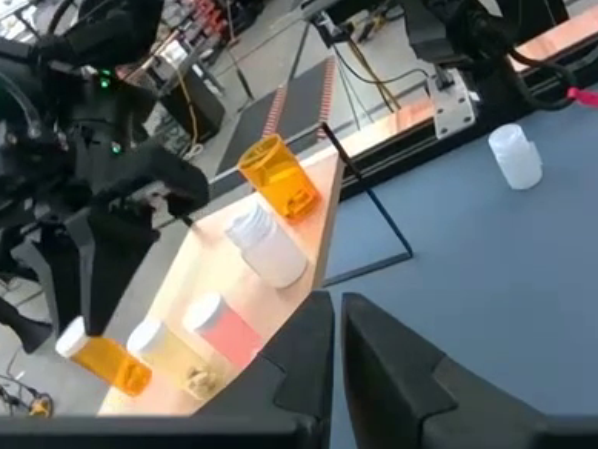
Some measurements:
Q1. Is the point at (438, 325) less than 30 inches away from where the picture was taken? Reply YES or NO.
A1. YES.

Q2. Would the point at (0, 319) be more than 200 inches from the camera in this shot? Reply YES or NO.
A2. NO.

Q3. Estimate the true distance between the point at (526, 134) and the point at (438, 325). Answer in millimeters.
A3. Just about 257 millimeters.

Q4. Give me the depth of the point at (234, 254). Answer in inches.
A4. Roughly 17.5 inches.

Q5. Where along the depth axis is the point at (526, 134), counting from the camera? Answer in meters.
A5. I'd estimate 0.559 meters.

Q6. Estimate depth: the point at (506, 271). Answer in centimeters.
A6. The point at (506, 271) sits about 44.3 centimeters away.

